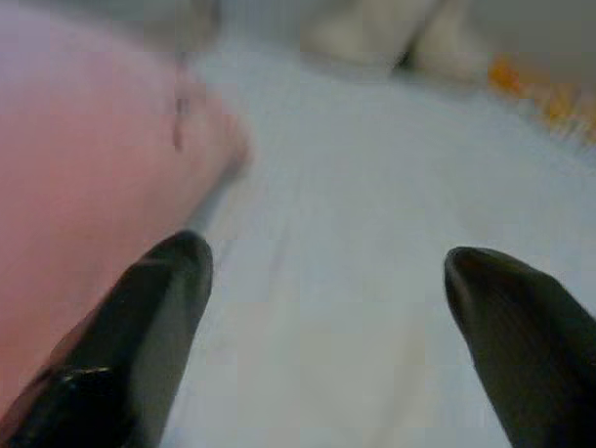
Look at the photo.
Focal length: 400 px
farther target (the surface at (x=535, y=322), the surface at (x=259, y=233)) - The surface at (x=259, y=233)
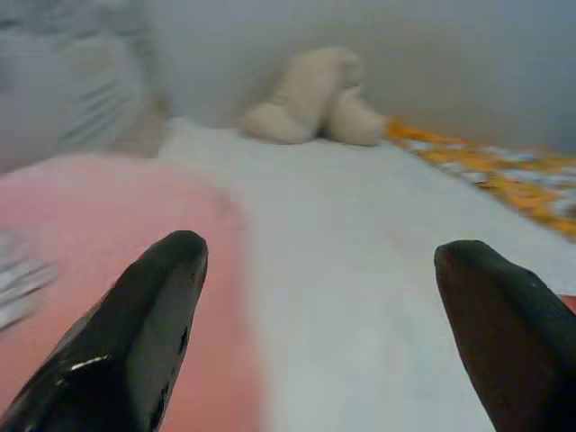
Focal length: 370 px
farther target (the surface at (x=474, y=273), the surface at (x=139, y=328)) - The surface at (x=474, y=273)
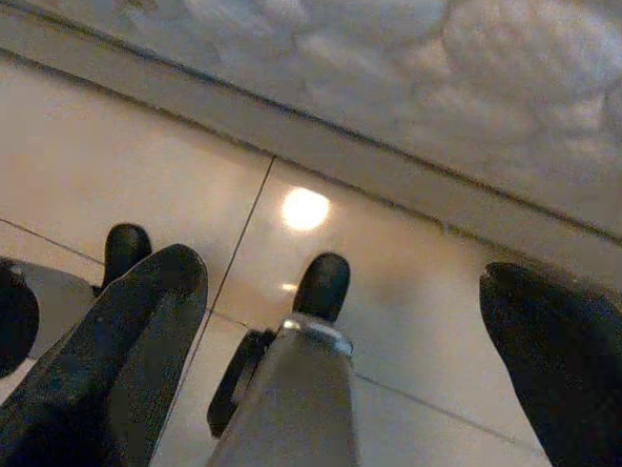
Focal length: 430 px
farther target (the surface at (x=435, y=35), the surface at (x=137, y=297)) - The surface at (x=435, y=35)
